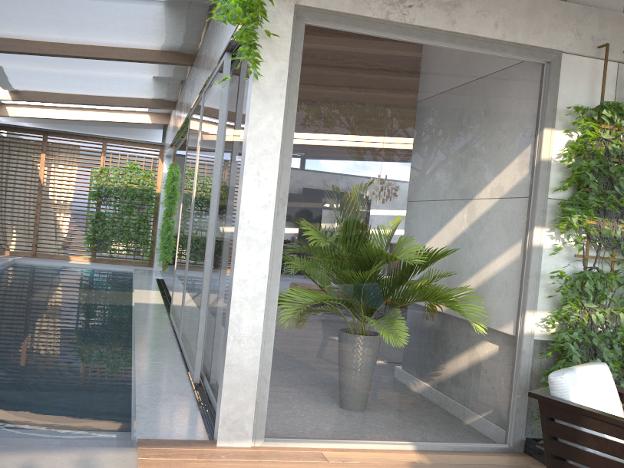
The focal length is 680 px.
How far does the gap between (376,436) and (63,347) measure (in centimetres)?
373

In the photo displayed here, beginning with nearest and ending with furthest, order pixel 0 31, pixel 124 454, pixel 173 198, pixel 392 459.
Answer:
pixel 124 454 → pixel 392 459 → pixel 0 31 → pixel 173 198

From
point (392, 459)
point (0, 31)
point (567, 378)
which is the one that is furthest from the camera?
point (0, 31)

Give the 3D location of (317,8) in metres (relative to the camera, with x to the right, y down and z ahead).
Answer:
(0.03, -1.36, 4.09)

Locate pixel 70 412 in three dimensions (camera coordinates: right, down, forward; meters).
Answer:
(-1.66, 1.22, 4.64)

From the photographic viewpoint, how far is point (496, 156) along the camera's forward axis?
4465 mm

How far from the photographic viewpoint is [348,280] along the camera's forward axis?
423 cm

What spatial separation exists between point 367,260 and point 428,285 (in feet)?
1.46

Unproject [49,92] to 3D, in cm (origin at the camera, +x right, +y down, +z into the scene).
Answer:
(-499, -269, 1275)

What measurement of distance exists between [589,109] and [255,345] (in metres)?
2.69

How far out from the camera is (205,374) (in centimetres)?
559

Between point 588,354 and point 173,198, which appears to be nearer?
point 588,354

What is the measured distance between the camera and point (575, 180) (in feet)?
14.5

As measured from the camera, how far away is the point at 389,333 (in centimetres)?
431

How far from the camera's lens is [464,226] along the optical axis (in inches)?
174

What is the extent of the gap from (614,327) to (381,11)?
2.57m

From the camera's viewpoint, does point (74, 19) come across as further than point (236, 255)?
Yes

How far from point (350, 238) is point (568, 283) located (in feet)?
5.09

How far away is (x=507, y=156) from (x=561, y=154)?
0.38 metres

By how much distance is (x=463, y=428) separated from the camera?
14.7 feet

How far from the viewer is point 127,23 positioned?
7.82 m

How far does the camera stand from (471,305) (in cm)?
445

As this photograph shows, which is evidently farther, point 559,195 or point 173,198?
point 173,198
